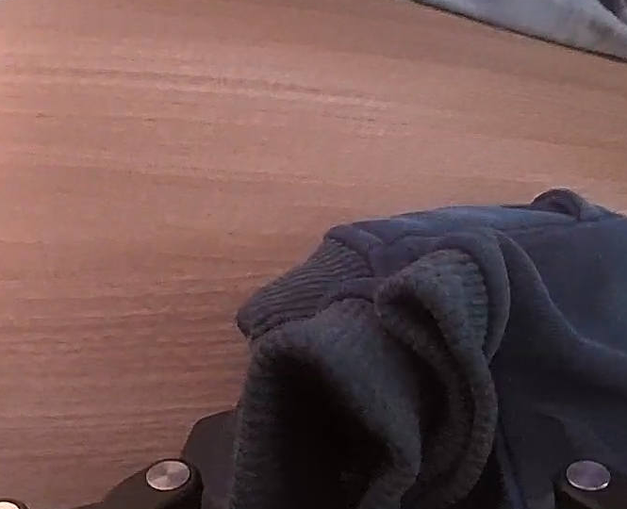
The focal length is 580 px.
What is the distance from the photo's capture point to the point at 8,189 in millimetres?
163

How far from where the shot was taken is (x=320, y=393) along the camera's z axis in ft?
0.300

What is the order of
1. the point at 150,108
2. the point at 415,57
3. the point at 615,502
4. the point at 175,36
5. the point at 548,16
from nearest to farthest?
the point at 615,502
the point at 150,108
the point at 175,36
the point at 415,57
the point at 548,16

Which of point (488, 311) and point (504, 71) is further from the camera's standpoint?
point (504, 71)

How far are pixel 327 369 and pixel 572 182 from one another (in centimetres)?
20.5

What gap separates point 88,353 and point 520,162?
0.194 meters

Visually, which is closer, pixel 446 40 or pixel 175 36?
pixel 175 36

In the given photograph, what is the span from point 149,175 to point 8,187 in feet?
0.154

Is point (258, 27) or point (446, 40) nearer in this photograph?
point (258, 27)

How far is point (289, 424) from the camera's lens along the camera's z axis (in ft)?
0.289

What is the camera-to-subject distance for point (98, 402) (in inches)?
5.45

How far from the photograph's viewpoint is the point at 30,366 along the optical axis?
137 mm

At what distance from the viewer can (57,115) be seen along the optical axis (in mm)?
184

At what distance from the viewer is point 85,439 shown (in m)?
0.132

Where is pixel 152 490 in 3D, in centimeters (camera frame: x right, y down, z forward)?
(-2.5, 3.5, 8.0)

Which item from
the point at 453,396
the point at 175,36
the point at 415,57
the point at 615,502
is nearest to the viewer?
the point at 615,502

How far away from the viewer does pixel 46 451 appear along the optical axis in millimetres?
127

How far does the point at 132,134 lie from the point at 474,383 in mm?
144

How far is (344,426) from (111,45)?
18.3 centimetres

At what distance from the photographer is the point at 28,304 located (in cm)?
14.6

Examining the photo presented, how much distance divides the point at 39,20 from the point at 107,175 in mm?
91

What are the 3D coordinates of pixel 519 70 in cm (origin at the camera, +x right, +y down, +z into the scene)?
(11.2, -10.1, 29.3)

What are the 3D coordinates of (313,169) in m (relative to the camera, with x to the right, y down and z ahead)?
(0.000, -0.030, 0.206)
